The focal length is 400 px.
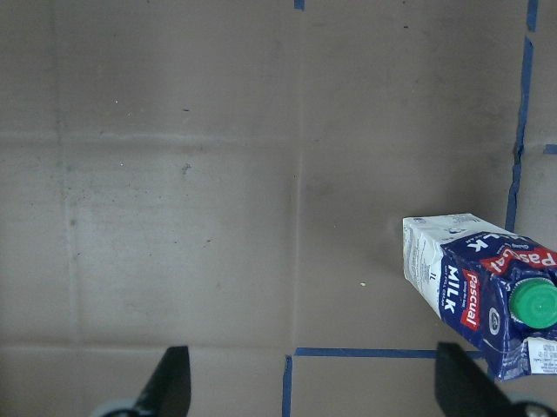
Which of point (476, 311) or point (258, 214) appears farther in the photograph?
point (258, 214)

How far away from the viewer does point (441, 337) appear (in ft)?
1.510

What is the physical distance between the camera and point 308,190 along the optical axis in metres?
0.432

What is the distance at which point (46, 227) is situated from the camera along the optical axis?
1.440ft

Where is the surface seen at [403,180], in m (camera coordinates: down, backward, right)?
(-0.032, -0.430, 0.132)

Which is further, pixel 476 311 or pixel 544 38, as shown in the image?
pixel 544 38

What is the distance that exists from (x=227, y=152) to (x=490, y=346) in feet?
0.961

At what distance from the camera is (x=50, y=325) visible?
45.8 centimetres

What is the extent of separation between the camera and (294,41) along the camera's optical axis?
1.334ft

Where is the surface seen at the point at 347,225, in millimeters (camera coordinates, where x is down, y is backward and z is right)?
(17, -439, 74)

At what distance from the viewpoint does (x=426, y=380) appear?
47.0 cm

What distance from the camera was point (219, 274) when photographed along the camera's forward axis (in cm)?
44.8

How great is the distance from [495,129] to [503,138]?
1.3cm

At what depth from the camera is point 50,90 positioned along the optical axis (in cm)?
41.5

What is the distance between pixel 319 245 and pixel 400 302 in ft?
0.372

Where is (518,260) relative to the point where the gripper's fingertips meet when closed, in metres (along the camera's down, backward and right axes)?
(-0.024, -0.113, 0.150)

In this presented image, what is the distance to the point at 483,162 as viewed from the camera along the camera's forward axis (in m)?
0.427

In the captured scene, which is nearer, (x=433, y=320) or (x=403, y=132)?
(x=403, y=132)

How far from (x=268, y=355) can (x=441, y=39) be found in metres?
0.387

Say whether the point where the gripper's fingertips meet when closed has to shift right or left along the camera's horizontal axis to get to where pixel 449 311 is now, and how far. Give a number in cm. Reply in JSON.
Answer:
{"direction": "right", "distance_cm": 12.5}

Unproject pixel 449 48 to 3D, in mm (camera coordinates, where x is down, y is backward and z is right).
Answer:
(-164, -407, 172)

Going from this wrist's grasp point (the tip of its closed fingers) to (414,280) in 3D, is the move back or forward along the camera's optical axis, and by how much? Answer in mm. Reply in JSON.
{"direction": "forward", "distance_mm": 245}

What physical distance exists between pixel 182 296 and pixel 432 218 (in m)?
0.284

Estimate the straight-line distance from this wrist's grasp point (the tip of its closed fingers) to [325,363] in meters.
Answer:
0.331

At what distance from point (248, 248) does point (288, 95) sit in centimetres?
16.8
